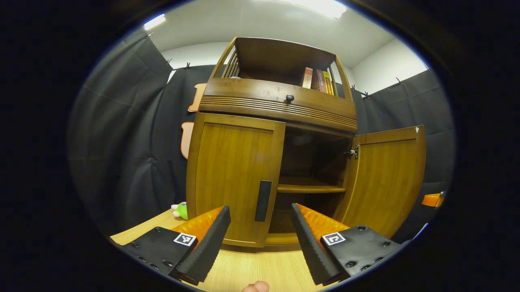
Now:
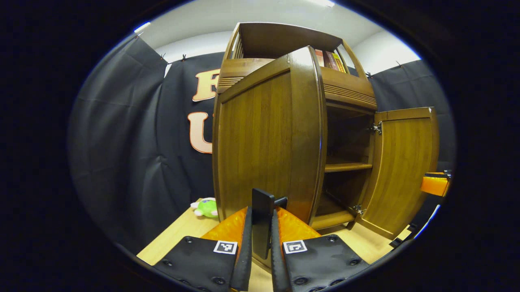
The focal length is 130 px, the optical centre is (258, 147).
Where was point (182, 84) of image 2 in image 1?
[181, 92]
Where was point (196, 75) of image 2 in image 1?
[195, 86]
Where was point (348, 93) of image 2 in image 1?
[325, 115]
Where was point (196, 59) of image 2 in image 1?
[198, 69]
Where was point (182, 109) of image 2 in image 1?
[178, 117]
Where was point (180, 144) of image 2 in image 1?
[172, 150]
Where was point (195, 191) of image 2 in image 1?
[179, 195]
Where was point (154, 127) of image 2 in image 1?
[150, 130]
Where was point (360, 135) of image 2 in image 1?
[338, 158]
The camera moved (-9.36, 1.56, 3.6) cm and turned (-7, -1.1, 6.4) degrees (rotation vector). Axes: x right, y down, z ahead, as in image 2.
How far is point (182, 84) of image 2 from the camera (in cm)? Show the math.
Same point in image 1: (181, 92)
Lens distortion: too large to triangulate
Estimated depth: about 85.3 cm
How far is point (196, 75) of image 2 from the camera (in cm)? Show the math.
Same point in image 1: (195, 86)
Lens distortion: too large to triangulate
Estimated depth: about 84.2 cm
